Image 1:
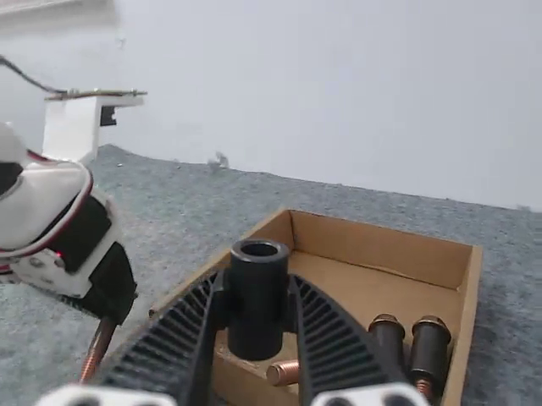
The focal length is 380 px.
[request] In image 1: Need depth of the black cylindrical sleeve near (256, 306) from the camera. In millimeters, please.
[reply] approximately 106 mm
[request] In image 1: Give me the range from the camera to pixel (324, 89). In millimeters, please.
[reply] approximately 425 mm
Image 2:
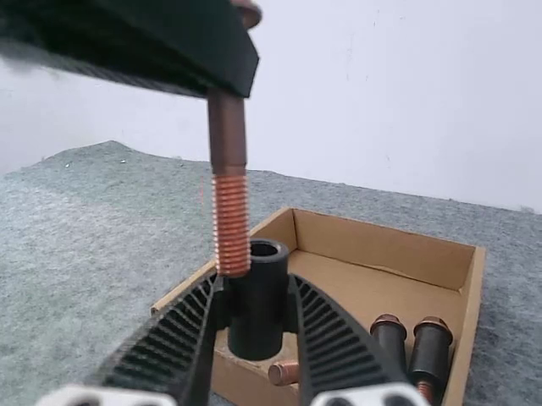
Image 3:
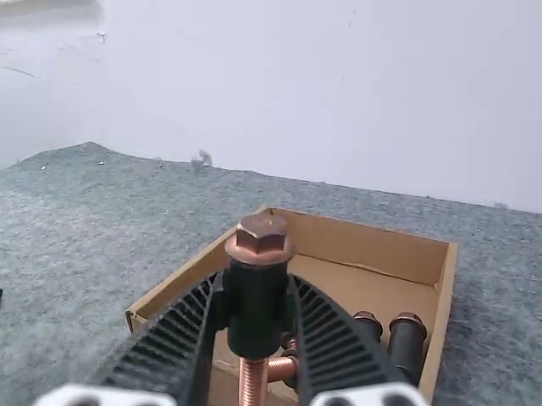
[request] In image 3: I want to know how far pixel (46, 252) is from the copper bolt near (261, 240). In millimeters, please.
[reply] approximately 336 mm
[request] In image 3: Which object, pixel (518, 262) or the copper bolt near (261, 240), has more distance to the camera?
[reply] pixel (518, 262)
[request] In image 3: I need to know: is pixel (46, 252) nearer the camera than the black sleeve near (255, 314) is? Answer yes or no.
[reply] no
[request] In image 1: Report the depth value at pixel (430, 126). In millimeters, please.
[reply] approximately 385 mm
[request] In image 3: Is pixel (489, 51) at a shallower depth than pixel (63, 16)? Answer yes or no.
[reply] yes
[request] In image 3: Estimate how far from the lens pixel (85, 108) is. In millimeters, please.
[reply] approximately 611 mm
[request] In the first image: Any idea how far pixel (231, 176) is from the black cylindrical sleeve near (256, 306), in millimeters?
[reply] approximately 415 mm
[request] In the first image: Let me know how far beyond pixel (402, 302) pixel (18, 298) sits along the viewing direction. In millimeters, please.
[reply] approximately 44 mm
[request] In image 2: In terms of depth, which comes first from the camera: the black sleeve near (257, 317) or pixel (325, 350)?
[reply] pixel (325, 350)
